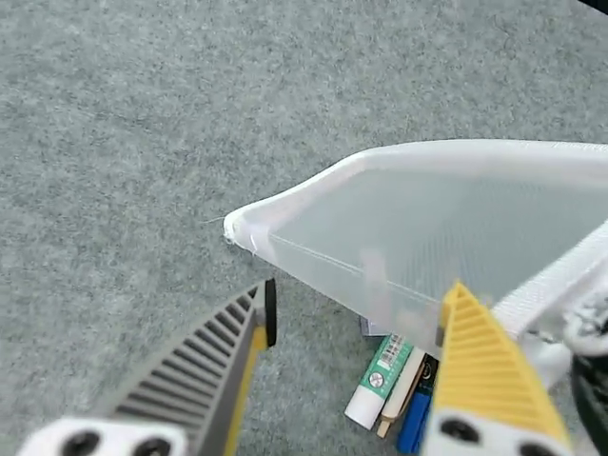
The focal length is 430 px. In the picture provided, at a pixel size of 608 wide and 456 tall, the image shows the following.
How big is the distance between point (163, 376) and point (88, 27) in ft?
0.974

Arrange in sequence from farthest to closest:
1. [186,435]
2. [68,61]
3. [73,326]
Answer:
[68,61], [73,326], [186,435]

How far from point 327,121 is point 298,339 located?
16.2 centimetres

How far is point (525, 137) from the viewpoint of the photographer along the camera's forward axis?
0.371 m

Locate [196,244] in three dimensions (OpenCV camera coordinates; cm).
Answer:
(-7.2, 1.1, 28.8)

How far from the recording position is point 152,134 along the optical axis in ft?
0.969

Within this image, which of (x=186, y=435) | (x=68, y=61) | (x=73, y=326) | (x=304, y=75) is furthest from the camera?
(x=304, y=75)

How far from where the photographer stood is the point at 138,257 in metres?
0.278

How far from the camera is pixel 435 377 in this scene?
306 millimetres

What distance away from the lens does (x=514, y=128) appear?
370 mm

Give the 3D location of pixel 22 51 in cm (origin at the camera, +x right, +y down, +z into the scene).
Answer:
(-18.9, -11.8, 28.5)

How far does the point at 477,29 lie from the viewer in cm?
38.0

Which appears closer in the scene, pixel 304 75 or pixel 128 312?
pixel 128 312

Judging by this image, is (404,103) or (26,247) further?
(404,103)

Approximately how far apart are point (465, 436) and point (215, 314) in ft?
0.207

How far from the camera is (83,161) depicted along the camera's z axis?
0.281 meters

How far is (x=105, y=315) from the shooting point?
26.7 cm

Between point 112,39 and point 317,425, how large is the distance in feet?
0.978

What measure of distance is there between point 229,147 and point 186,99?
0.149 ft

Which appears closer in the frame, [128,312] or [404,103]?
[128,312]

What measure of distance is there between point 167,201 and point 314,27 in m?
0.180

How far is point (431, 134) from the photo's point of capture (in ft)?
1.145

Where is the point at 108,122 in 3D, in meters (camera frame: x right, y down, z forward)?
(-0.132, -0.071, 0.290)
